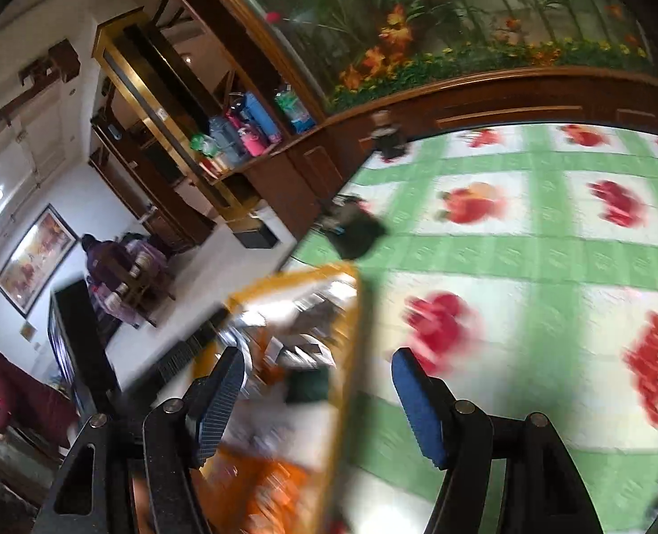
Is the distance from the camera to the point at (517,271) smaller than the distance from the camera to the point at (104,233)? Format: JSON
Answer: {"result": true}
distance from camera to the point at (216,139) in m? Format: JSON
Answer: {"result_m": 1.46}
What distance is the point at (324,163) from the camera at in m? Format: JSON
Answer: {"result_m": 1.40}
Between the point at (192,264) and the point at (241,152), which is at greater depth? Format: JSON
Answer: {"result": "point at (192,264)"}
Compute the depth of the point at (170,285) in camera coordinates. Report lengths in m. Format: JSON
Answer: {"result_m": 3.06}
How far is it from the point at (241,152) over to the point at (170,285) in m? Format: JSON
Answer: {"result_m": 2.34}
